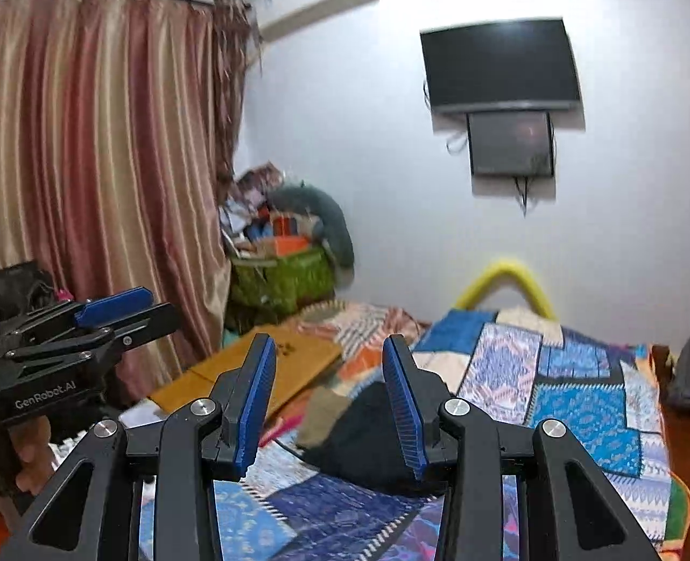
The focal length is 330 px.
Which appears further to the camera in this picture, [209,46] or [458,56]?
[209,46]

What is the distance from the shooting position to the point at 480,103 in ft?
4.150

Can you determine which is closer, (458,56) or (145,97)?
(458,56)

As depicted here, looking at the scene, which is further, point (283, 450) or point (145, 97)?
point (145, 97)

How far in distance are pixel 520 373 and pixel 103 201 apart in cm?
179.9

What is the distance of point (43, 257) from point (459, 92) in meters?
2.142

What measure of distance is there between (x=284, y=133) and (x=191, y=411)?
7.141 feet

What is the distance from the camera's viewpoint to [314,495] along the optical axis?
44.2cm

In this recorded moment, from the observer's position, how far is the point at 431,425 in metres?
0.074

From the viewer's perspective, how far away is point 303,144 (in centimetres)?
193.5

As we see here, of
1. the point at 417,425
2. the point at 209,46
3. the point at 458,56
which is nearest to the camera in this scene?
the point at 417,425

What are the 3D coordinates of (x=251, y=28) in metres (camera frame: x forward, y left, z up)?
(1.777, 0.641, 1.772)

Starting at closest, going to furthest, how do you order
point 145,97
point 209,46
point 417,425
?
point 417,425
point 145,97
point 209,46

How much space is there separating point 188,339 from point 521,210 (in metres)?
1.862

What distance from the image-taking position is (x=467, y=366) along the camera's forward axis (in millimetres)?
740

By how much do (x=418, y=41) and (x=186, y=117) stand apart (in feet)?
4.492

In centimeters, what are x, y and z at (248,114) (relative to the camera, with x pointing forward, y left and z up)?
(209.9, 68.4, 118.7)

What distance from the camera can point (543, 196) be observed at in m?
1.305

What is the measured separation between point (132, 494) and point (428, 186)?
1.710 m

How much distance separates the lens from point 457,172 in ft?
4.944

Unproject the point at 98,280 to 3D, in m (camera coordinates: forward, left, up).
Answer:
(1.300, 1.196, -0.014)

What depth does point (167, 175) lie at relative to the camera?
1.570m

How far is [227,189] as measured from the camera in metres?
2.037
